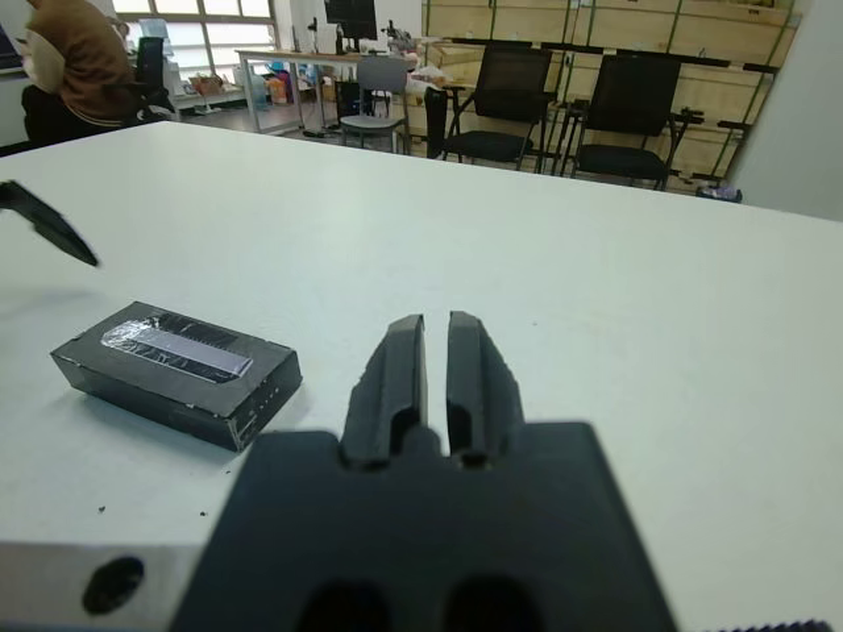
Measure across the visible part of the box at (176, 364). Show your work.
Real span ≈ 6.3 cm
Edges: (155, 422), (194, 318)
Span in pixels = √((194 − 155)² + (422 − 318)²) = 111 px
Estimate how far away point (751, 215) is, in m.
0.532
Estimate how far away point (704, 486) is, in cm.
19.2
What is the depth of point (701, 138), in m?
2.296
